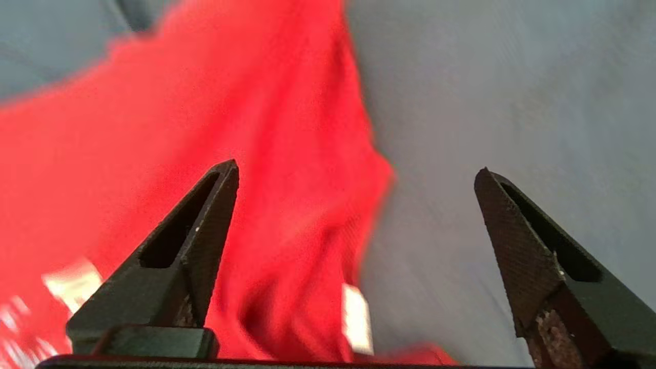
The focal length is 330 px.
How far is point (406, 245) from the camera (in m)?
0.236
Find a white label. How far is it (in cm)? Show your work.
Location: (356, 318)
Opposite edges: (343, 321), (370, 318)
Size in pixels = √((370 - 343)² + (321 - 318)²) = 27 px
Actual size ≈ 2.0 cm
Distance = focal length · actual size / size in pixels = 330 · 2.0 / 27 = 24.4 cm
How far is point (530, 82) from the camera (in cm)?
22.2
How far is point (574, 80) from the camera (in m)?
0.218
